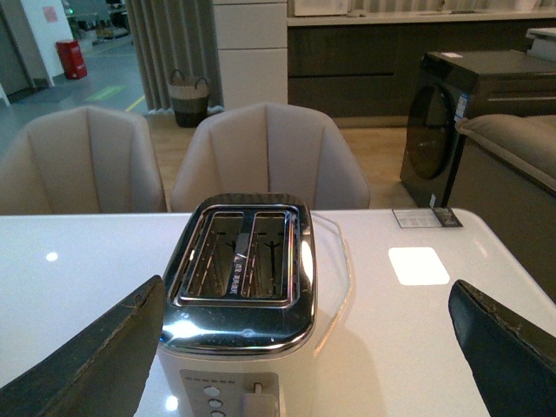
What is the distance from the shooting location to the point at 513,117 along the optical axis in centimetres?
140.1

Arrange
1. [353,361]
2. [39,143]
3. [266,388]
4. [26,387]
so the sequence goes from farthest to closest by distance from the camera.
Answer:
[39,143], [353,361], [266,388], [26,387]

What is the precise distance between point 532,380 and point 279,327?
226 millimetres

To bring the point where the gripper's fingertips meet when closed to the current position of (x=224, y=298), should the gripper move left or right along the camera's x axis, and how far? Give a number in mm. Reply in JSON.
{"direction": "left", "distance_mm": 56}

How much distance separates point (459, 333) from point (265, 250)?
36.7 centimetres

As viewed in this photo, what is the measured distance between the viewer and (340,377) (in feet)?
1.47

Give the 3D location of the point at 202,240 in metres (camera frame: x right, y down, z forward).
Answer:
(-0.085, 0.031, 0.393)

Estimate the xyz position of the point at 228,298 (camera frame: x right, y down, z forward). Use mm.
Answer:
(-45, 77, 310)

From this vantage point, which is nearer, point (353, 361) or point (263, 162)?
point (353, 361)

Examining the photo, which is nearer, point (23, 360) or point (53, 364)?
point (53, 364)

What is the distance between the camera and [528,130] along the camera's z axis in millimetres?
1266

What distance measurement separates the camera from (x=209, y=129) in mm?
884

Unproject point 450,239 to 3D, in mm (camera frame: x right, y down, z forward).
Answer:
(345, 54, 689)

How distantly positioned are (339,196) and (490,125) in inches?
37.74

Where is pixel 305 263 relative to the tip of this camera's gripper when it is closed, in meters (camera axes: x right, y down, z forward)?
(0.020, 0.029, 0.251)

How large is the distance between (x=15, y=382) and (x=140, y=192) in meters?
0.90

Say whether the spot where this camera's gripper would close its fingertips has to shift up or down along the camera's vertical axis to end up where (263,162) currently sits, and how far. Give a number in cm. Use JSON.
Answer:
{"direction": "up", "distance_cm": 15.7}

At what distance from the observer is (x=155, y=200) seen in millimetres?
870

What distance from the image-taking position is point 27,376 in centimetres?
6.3

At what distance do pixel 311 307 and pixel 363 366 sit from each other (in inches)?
8.52

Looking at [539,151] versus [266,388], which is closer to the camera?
[266,388]

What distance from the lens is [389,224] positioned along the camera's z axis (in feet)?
2.40

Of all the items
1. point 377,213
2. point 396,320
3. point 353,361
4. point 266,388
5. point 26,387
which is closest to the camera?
point 26,387

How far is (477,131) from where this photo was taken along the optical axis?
4.860 feet

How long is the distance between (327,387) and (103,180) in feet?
2.67

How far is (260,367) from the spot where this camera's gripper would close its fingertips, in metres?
0.21

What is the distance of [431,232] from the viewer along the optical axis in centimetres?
70.8
